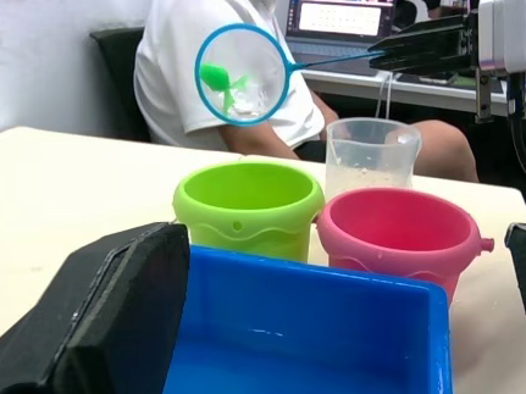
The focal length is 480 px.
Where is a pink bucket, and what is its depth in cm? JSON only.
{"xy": [411, 237], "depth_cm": 37.1}
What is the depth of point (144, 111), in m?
0.875
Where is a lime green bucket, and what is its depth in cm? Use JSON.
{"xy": [263, 194], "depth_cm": 40.8}
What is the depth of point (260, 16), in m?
0.888
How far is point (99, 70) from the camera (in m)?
0.892
